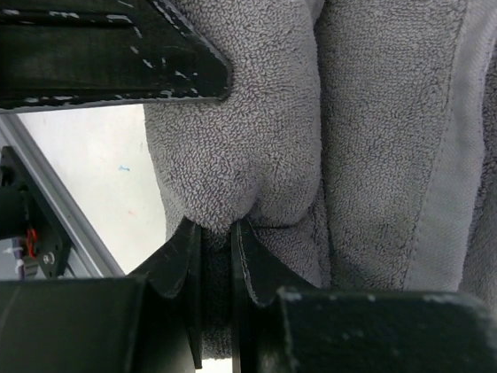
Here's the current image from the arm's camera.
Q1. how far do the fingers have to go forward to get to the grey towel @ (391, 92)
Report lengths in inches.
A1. Looks like 1.1 inches.

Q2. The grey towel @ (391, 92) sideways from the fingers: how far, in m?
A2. Something like 0.067 metres right.

